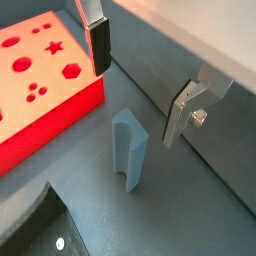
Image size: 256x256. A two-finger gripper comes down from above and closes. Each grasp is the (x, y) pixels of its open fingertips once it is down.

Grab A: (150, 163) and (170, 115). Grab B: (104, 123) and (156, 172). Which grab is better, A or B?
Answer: B

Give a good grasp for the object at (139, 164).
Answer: [[108, 162], [147, 130]]

